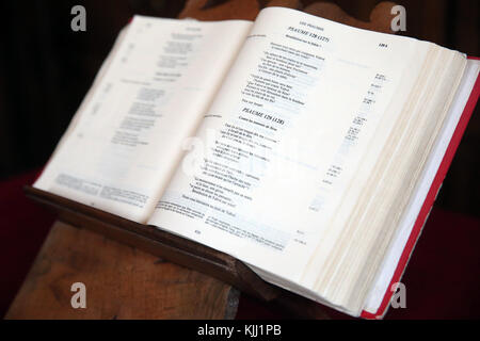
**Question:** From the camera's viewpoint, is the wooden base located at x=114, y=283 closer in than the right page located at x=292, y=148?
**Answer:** No.

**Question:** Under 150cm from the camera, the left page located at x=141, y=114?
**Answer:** Yes.

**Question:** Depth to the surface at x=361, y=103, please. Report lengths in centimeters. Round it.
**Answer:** 61cm.

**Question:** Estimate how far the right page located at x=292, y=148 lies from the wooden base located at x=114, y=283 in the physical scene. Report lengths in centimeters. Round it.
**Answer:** 23cm.

